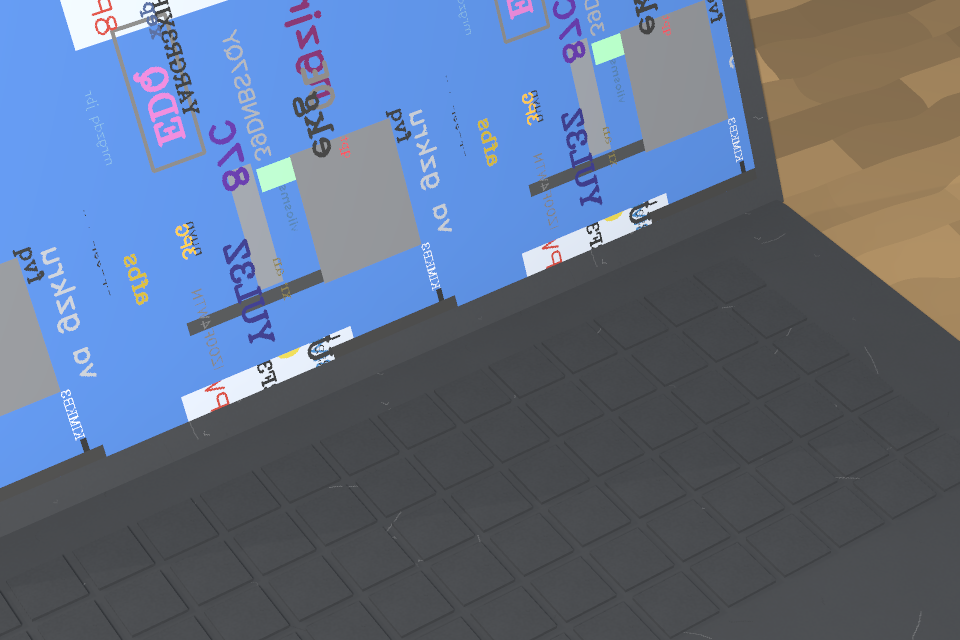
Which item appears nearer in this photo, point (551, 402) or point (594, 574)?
point (594, 574)

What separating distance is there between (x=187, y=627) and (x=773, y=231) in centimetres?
23.6

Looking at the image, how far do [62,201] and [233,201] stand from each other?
1.93 inches

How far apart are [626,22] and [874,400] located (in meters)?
0.14

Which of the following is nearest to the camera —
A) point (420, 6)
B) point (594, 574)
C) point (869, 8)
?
point (594, 574)

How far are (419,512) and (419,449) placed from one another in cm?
2.5

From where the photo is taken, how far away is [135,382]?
1.860 feet

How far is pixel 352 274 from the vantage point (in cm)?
59.5

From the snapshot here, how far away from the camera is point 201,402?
578mm

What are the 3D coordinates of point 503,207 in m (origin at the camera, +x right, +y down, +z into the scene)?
(0.007, -0.033, 0.617)

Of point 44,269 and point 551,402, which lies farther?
point 551,402

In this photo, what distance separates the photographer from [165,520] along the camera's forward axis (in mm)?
559

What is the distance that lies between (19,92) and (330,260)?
0.337 ft

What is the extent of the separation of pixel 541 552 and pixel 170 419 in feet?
0.36

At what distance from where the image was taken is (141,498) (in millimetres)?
567

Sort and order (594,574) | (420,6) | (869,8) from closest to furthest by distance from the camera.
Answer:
(594,574), (420,6), (869,8)

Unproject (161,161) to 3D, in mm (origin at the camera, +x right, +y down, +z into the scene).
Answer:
(-86, -43, 559)

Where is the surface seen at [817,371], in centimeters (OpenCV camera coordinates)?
(9.9, 1.5, 60.8)

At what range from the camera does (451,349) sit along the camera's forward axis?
2.014 feet

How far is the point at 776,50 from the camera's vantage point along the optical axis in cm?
75.7

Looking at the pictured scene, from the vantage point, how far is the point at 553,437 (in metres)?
0.59

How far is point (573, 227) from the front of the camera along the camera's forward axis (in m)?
0.63
